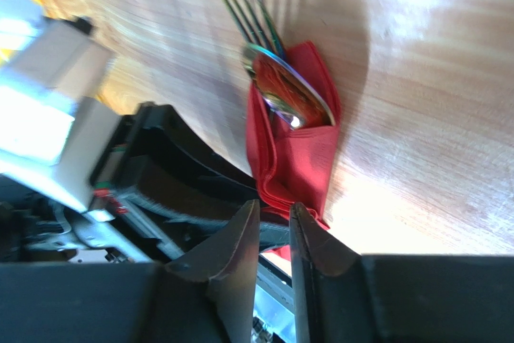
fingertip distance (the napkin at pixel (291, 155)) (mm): 33
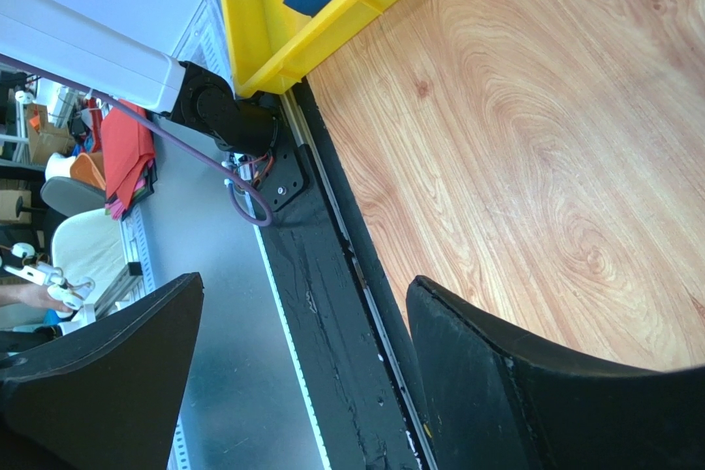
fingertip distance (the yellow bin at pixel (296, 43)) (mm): 344
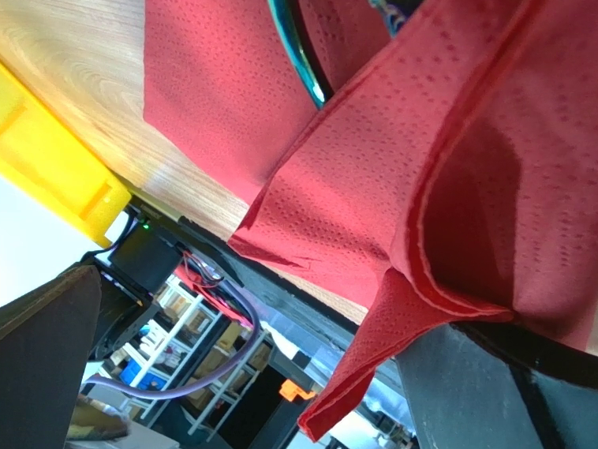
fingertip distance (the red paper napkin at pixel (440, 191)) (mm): 77
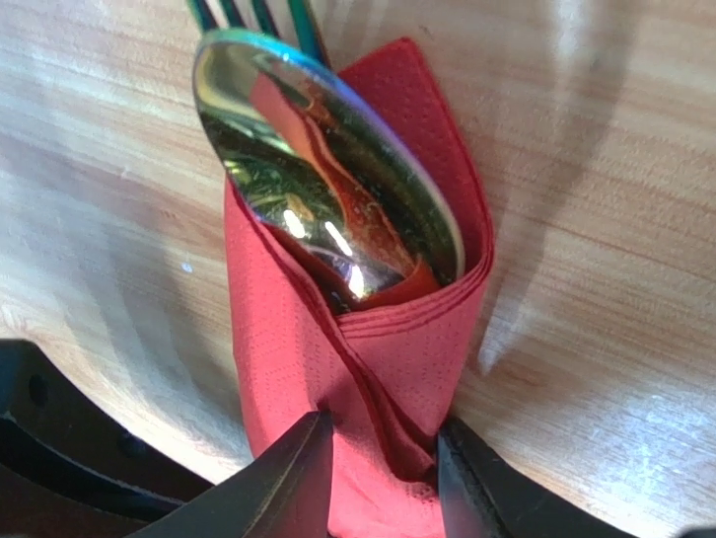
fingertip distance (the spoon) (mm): 67
